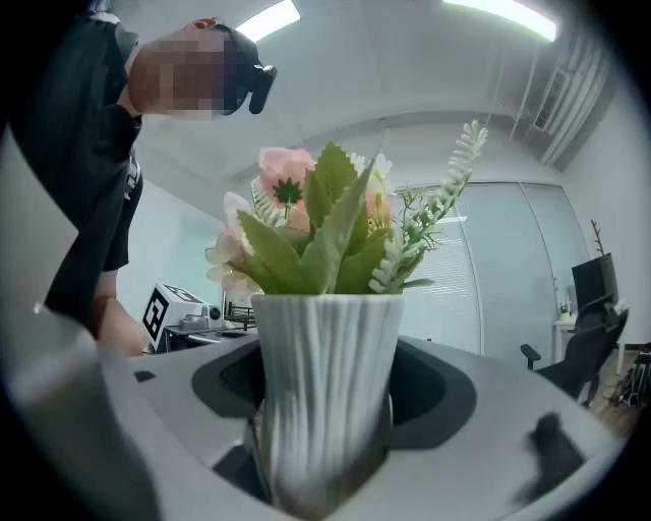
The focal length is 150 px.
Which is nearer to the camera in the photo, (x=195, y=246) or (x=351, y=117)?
(x=351, y=117)

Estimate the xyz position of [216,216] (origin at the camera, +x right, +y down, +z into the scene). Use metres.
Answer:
(-1.998, -0.773, 2.384)

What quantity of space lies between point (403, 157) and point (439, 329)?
77.82 inches

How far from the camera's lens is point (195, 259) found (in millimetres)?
2008

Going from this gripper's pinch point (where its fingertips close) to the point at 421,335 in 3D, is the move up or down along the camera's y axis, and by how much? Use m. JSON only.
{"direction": "down", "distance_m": 0.606}

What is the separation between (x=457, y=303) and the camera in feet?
3.512

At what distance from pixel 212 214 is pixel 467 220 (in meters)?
3.658

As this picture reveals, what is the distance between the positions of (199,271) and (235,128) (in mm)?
2219

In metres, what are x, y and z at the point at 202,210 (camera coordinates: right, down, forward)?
(-2.182, -0.861, 2.219)

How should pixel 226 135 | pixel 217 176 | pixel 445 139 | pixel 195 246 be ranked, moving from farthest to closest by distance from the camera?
1. pixel 217 176
2. pixel 195 246
3. pixel 226 135
4. pixel 445 139

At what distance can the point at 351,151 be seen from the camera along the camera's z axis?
193.9cm

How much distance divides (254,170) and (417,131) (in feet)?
9.080

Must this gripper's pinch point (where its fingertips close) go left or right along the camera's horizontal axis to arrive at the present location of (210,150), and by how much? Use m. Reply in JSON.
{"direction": "left", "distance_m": 1.905}

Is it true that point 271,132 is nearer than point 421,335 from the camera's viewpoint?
No

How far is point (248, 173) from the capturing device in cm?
251.8

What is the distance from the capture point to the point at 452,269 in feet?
3.790

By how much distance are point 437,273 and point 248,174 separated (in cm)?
332.3

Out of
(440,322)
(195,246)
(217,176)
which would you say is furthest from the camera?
(217,176)

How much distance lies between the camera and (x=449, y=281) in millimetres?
1145

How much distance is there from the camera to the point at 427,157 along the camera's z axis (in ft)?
4.928

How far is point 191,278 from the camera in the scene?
6.319 ft

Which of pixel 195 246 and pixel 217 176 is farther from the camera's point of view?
pixel 217 176

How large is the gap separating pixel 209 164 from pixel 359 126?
2599 millimetres

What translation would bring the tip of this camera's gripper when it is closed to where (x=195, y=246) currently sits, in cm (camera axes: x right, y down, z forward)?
(-209.9, -24.8, 193.0)

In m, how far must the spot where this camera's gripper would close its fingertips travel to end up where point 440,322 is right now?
1.479

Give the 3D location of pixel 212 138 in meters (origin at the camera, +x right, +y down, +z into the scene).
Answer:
(-1.765, -1.853, 1.676)

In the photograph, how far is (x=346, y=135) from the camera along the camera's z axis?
77.47 inches
